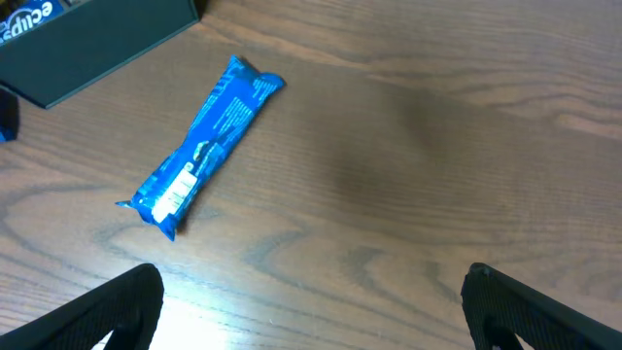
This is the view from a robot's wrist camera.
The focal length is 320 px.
Across and up/down, how far is the blue packet at (243, 90) from where the TCP is pointing? Answer in a sentence. -> Shift it 6.0 cm to the left and 2.1 cm up.
How far does the camera sit from the blue packet at (243, 90)? Tell me briefly. -> Roughly 28.5 cm.
